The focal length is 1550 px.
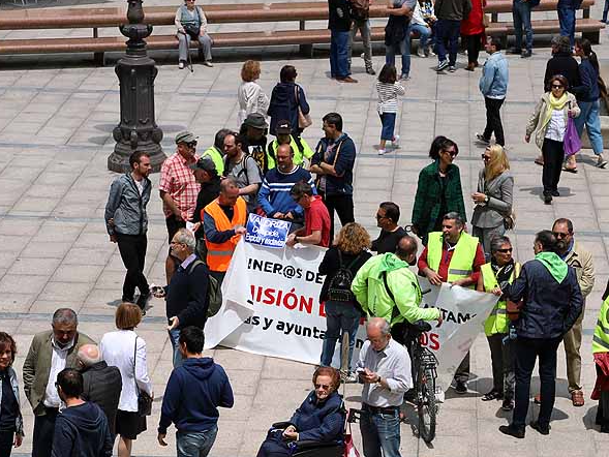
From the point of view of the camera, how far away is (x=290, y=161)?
14.6 metres

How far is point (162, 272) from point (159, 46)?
1031cm

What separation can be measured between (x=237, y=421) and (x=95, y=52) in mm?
13963

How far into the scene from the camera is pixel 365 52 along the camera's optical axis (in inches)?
973

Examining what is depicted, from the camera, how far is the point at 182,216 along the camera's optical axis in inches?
581

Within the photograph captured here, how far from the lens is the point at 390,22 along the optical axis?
23904 millimetres

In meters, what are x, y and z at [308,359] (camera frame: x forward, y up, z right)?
(13.60, -1.15, 0.04)

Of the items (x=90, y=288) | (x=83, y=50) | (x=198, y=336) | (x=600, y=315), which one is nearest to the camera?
(x=198, y=336)

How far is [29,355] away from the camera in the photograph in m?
10.5

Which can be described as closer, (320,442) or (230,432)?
(320,442)

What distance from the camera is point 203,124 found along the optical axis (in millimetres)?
21466

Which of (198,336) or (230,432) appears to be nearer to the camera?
(198,336)

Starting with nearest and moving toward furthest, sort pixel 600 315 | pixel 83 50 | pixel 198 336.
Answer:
pixel 198 336 → pixel 600 315 → pixel 83 50

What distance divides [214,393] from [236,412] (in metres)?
2.58

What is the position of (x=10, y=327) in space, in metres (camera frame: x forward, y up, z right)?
(14.28, -0.91, -2.68)

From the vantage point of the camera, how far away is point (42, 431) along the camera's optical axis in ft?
32.4

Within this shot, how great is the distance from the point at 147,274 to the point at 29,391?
17.3ft

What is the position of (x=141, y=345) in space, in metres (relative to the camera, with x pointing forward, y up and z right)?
(10.61, -0.80, -1.11)

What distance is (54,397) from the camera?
9945 millimetres

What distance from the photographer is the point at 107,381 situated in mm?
10105

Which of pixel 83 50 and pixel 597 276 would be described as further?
pixel 83 50

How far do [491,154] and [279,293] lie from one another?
7.78ft

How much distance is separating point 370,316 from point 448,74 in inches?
518
